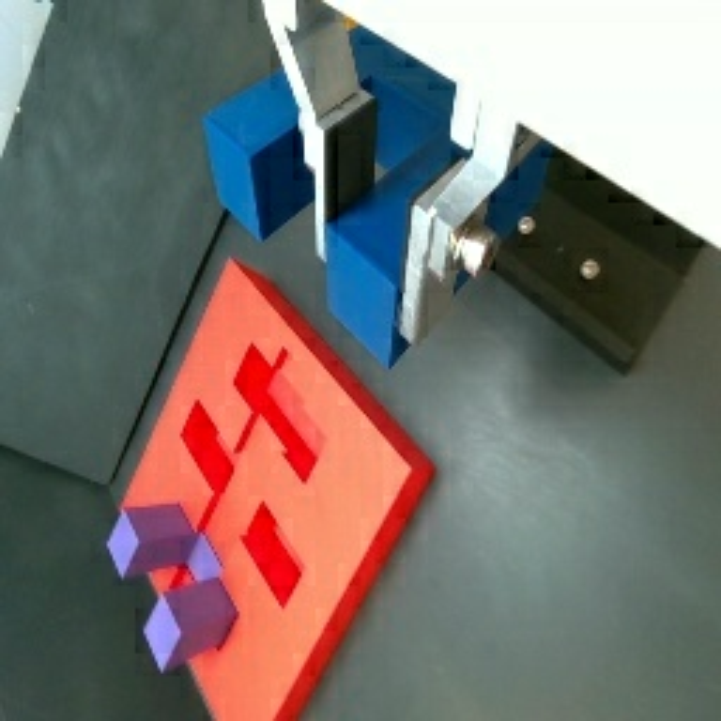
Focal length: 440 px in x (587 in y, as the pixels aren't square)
Q1. Looking at this photo, what's the depth of the spot at pixel (x=240, y=336)? I need it in cm.
A1. Approx. 39.3 cm.

Q2. Work out how far the spot at pixel (x=446, y=147) is from the spot at pixel (x=336, y=688). I need it in cm.
A2. Approx. 33.3 cm.

Q3. Work out which of the spot at pixel (x=637, y=308) and the spot at pixel (x=305, y=229) is closer to the camera.
A3. The spot at pixel (x=637, y=308).

